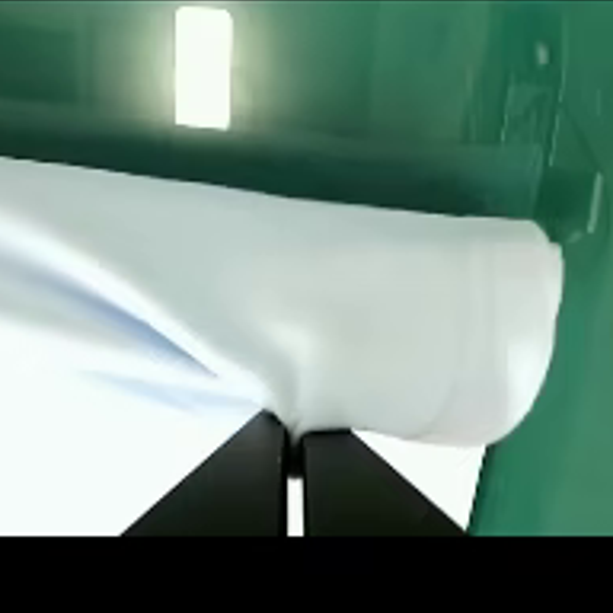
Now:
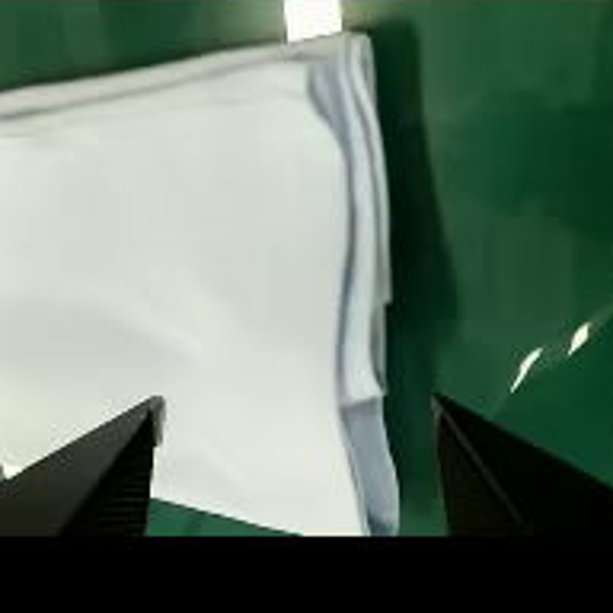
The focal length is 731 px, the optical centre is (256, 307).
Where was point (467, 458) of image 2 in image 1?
on the gripper
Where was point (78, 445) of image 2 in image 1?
on the gripper
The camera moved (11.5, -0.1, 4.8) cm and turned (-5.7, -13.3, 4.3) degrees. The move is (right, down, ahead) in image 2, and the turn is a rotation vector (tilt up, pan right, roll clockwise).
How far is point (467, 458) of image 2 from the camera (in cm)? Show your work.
Same point in image 1: it moves with the camera, so can't triangulate
Depth ≈ 13.8 cm
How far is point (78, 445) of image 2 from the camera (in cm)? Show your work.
Same point in image 1: it moves with the camera, so can't triangulate
Depth ≈ 14.0 cm
